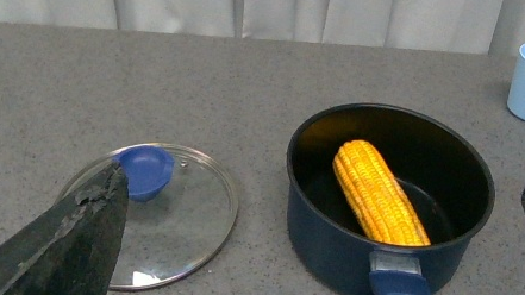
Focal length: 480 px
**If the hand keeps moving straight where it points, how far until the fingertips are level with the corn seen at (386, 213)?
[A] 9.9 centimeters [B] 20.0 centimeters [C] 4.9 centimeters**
B

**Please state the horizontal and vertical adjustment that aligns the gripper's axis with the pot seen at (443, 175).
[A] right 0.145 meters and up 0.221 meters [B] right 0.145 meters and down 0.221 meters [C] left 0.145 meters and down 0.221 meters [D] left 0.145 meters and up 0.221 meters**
B

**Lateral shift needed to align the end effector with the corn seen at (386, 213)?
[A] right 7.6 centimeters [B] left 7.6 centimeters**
A

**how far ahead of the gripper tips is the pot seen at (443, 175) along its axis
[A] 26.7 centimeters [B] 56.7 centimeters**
A

